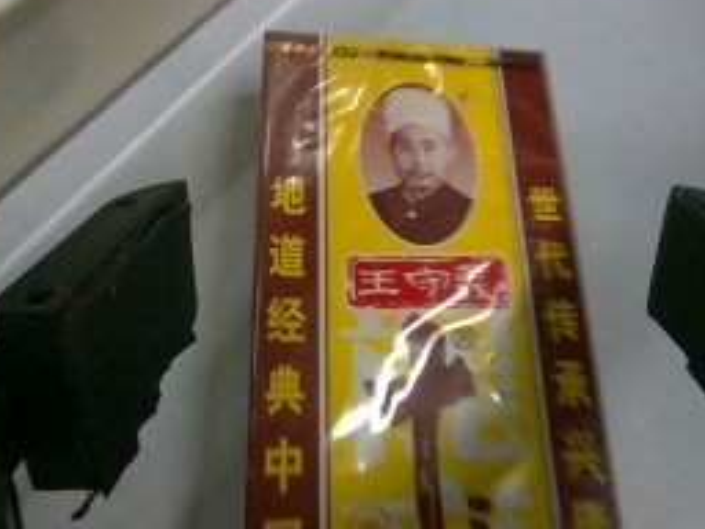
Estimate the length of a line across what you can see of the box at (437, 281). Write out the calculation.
Physical size ≈ 5.7 cm
Edge pixels: (257, 281), (579, 281)
Size in pixels = 579 - 257 = 322 px
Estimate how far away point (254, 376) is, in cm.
9.2
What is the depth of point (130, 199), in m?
0.085
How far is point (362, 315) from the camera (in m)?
0.099
